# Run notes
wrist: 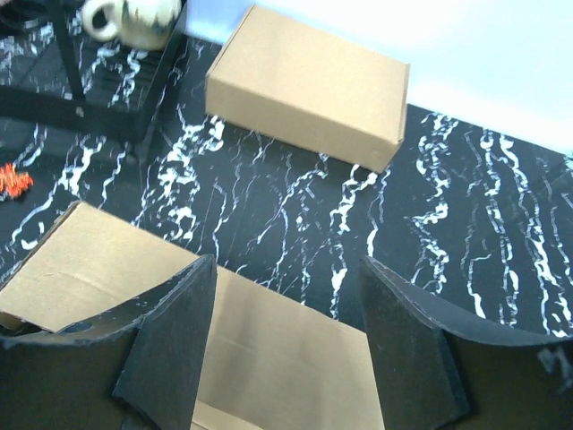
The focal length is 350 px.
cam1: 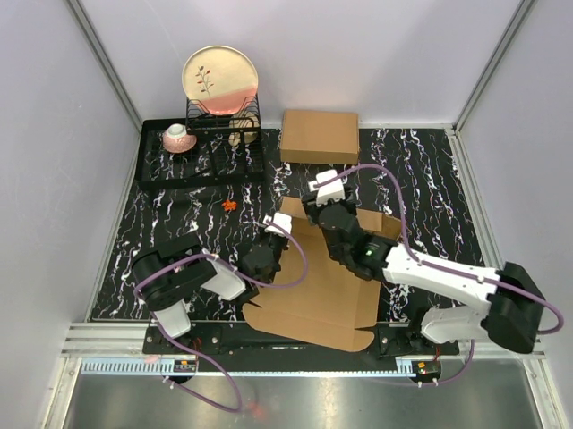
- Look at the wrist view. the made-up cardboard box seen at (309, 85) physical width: 10.2 in.
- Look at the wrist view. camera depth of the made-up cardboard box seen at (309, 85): 18.1 in.
